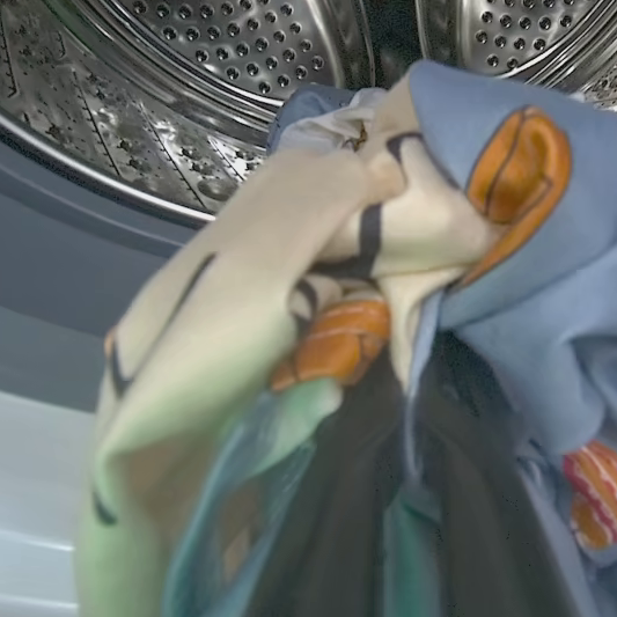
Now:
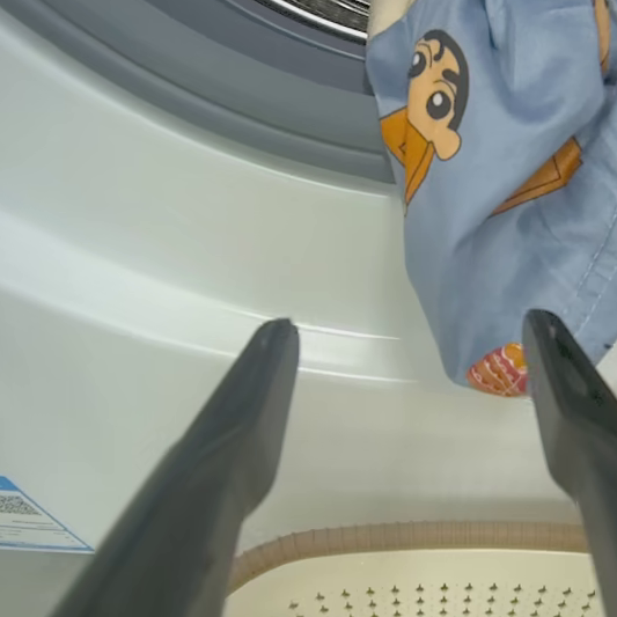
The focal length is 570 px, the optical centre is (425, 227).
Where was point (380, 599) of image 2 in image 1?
out of view
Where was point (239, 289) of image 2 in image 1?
[53, 540]
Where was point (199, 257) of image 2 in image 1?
[0, 511]
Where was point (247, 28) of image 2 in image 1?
[65, 242]
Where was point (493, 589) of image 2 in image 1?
out of view
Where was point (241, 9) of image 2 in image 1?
[67, 209]
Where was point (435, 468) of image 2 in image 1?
out of view
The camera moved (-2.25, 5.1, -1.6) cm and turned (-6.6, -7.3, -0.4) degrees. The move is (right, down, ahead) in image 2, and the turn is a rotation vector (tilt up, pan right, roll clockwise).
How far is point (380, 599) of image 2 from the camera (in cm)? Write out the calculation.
Same point in image 1: out of view, so can't triangulate
Estimated depth ≈ 28.8 cm
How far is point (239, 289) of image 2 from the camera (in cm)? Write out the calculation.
Same point in image 1: (53, 540)
Lens distortion: too large to triangulate
Estimated depth ≈ 20.8 cm
